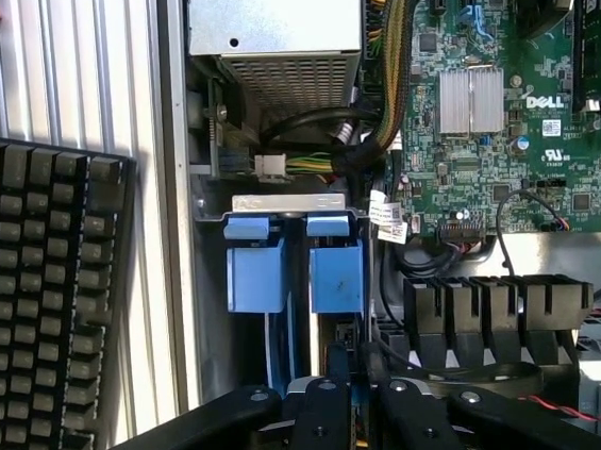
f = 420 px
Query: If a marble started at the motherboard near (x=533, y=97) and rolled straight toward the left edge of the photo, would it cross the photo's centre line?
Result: yes
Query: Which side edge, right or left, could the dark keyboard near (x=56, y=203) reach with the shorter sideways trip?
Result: left
